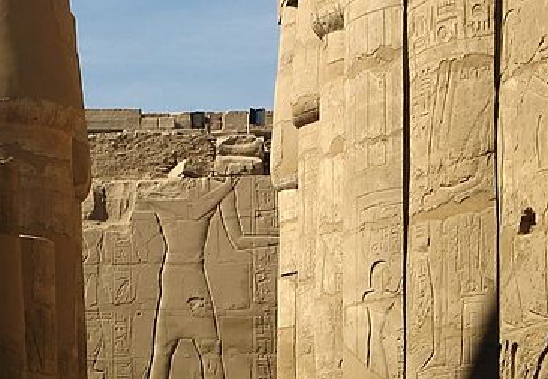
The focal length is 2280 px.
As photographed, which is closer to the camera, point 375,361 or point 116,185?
point 375,361

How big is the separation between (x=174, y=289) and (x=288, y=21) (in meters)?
4.45

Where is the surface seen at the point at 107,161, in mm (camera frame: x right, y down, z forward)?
(-2019, -344, 27479)

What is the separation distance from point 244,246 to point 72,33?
6.22 m

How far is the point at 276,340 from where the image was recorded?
80.1ft

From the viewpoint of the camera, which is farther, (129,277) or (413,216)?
(129,277)

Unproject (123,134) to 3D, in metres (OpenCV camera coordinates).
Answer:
(-1.83, -0.67, 27.66)

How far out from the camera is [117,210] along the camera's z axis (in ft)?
82.3

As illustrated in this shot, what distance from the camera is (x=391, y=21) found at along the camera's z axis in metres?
14.0

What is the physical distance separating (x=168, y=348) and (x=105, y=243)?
4.42ft

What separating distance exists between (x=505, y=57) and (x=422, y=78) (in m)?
2.66

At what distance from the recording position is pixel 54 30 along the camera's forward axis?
60.9ft

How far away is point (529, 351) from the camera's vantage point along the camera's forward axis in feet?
30.0

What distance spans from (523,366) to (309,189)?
921cm

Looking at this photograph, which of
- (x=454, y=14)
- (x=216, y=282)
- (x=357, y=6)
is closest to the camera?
(x=454, y=14)

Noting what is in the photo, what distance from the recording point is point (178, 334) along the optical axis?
967 inches

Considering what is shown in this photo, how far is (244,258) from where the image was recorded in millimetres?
24773

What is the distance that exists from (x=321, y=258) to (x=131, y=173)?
420 inches

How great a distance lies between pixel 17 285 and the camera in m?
14.5

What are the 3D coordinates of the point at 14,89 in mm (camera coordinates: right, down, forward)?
(-2092, -807, 18274)

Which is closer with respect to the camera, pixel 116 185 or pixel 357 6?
pixel 357 6

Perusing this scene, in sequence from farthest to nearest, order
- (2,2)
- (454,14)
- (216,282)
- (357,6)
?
(216,282), (2,2), (357,6), (454,14)

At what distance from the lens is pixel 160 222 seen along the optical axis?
24.9 m
